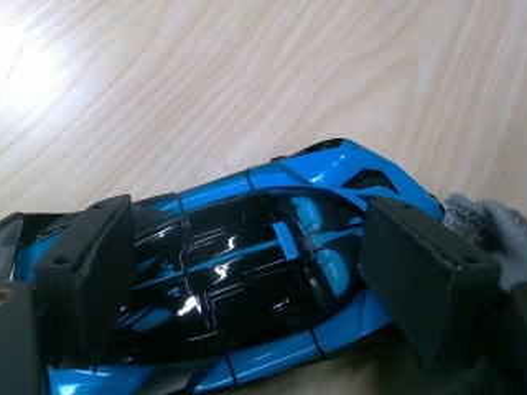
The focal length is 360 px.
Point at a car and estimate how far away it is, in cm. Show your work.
Location: (251, 303)
Opposite edges: (209, 183), (270, 374)
Span in the image = sqrt((270 - 209)^2 + (374 - 183)^2) = 201 px
Real span: about 5.2 cm
Depth = focal length * real span / span in the image = 360 * 5.2 / 201 = 9.3 cm
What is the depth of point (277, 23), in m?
0.195
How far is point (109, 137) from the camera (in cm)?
16.3
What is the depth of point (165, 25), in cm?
19.7
